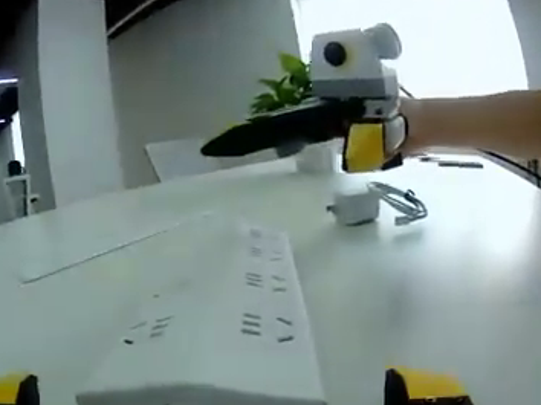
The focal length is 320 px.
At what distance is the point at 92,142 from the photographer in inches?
97.63

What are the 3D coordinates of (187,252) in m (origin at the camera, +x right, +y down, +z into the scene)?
(-0.082, 0.050, 0.307)

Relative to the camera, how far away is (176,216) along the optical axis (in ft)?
1.606

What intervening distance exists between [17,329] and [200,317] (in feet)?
0.487

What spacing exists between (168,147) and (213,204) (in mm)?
1022

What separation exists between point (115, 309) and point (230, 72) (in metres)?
2.896

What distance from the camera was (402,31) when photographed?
2027mm

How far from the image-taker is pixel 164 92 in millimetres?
3189

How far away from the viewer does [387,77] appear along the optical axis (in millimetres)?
258

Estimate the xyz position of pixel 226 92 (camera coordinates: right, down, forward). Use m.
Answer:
(-0.371, -1.022, 2.848)

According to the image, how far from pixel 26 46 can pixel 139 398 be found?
3267 mm

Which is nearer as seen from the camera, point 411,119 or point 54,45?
point 411,119

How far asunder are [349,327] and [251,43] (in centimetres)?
286.7

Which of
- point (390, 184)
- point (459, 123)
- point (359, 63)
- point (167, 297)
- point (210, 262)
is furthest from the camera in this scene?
point (390, 184)

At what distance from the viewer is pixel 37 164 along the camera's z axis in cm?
227.2

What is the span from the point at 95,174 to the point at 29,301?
270.3 centimetres

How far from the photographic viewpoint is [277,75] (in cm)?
258.7

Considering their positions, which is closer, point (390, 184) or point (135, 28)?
point (390, 184)

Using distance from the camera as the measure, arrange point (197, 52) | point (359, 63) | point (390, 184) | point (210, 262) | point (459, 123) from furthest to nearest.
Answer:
point (197, 52) → point (390, 184) → point (459, 123) → point (359, 63) → point (210, 262)

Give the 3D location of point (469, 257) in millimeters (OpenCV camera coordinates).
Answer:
(178, 43, 241)

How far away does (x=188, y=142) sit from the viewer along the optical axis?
5.320ft

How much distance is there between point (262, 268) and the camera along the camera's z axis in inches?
7.48

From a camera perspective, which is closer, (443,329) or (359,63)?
(443,329)
